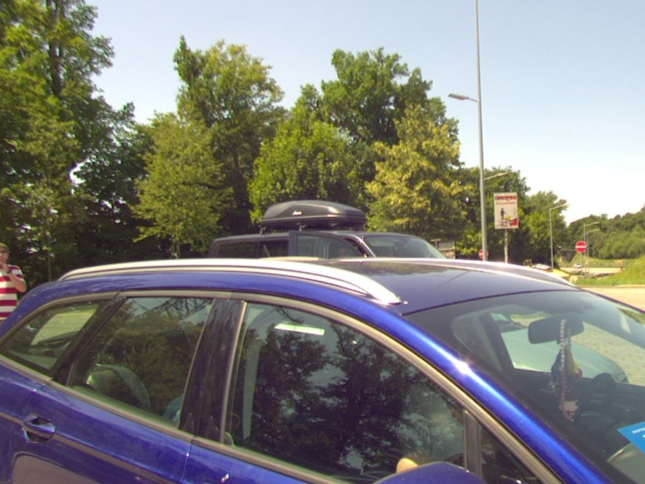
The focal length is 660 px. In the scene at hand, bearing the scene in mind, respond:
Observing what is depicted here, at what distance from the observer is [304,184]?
114ft

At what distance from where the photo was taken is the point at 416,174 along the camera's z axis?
992 inches

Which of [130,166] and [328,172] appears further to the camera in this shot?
[130,166]

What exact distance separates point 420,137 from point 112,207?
23377 mm

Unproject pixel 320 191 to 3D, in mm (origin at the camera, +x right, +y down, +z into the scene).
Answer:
(-15, -2582, 34966)

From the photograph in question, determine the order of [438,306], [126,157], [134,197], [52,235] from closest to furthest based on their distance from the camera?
1. [438,306]
2. [52,235]
3. [134,197]
4. [126,157]

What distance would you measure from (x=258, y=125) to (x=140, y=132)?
999 centimetres

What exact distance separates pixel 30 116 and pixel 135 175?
10.1 meters

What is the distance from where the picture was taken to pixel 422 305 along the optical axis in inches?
96.8

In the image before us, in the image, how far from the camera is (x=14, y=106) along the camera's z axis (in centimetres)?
3286

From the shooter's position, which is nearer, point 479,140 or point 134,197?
point 479,140

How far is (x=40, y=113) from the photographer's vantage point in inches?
1253

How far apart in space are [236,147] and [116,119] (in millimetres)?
9732

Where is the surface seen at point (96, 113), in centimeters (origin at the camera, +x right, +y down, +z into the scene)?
(-1237, -688, 3819)

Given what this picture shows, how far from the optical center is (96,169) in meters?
40.1

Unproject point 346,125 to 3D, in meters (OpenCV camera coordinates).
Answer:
(2.81, -12.35, 72.90)

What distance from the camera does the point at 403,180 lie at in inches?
937

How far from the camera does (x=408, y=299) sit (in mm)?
2552

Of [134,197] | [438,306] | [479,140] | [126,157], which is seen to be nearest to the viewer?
[438,306]

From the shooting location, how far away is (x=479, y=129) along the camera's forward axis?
87.8 feet

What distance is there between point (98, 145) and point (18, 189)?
52.9ft

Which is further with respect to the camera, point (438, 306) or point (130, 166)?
point (130, 166)

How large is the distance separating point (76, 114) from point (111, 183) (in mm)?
3966
